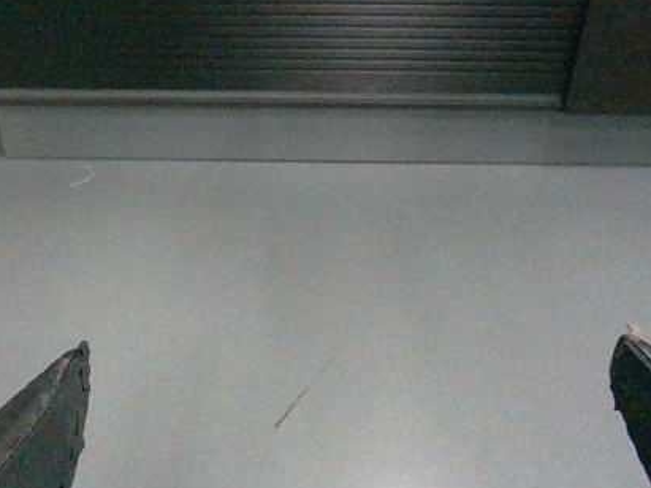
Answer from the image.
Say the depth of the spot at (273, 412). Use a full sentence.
The distance between the camera and the spot at (273, 412) comes out to 83.6 cm.

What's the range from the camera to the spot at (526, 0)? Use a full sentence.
The spot at (526, 0) lies at roughly 123.6 cm from the camera.

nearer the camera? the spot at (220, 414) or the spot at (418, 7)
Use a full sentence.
Weighing the spot at (220, 414) against the spot at (418, 7) for camera distance, the nearer is the spot at (220, 414).

